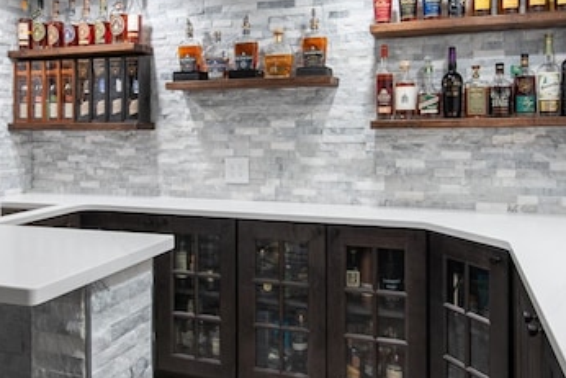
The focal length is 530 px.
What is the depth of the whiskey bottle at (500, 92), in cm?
263.1
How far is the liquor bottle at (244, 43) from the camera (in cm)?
313.5
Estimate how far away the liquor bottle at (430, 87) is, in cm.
282.8
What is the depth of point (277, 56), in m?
3.048
